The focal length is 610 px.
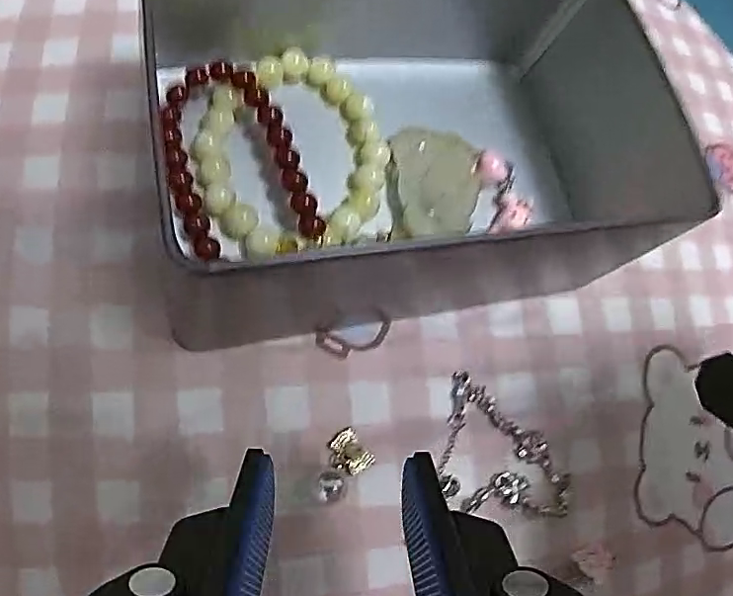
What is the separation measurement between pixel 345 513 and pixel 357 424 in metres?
0.026

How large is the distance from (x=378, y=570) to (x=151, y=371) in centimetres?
8.5

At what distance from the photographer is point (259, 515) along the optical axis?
0.330 ft

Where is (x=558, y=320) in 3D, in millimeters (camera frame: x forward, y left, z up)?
(201, -66, -7)

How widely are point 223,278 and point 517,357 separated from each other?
0.378 feet

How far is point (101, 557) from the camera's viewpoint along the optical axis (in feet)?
0.460

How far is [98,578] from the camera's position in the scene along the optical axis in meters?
0.138

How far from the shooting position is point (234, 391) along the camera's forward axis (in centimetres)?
16.4

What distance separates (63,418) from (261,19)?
0.130 m

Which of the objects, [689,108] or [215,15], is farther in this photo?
[689,108]

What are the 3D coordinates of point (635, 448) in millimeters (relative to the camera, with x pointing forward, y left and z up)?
(197, -96, -53)

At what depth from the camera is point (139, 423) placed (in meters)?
0.154

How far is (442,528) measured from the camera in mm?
94

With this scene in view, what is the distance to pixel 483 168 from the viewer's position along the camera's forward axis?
7.80 inches

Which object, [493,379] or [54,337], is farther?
[493,379]

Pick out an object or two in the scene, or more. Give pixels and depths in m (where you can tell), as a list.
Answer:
- pale yellow-green bead bracelet (218, 176)
- small gold earring (352, 453): 0.168 m
- silver chain (500, 463)
- dark red bead bracelet (283, 156)
- grey metal tin (623, 77): 0.174 m
- round pink checked table (21, 393): 0.146 m

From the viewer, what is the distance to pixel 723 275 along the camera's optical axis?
235 mm

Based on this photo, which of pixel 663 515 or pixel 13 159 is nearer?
pixel 13 159
